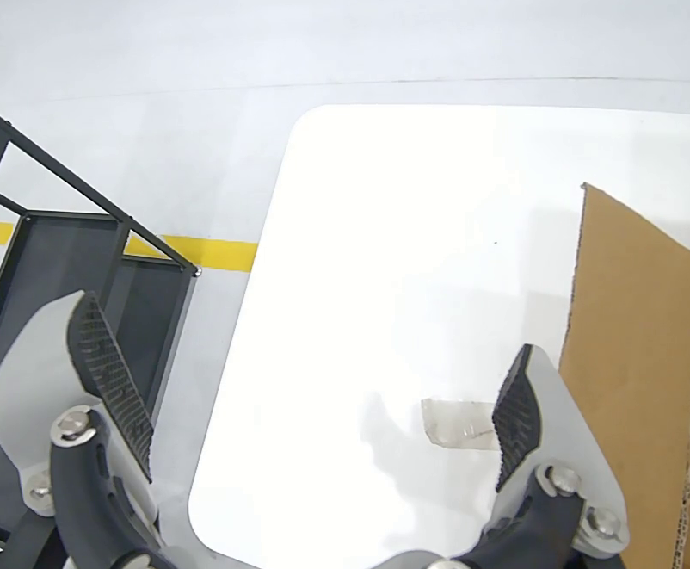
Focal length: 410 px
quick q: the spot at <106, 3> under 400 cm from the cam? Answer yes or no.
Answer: Yes
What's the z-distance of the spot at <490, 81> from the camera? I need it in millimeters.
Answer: 1326 mm
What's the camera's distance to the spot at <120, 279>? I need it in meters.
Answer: 1.24 m
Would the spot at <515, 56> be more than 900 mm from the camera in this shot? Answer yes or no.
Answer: Yes
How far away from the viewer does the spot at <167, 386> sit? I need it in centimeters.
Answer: 115 cm
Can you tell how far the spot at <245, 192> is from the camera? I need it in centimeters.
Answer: 134 cm
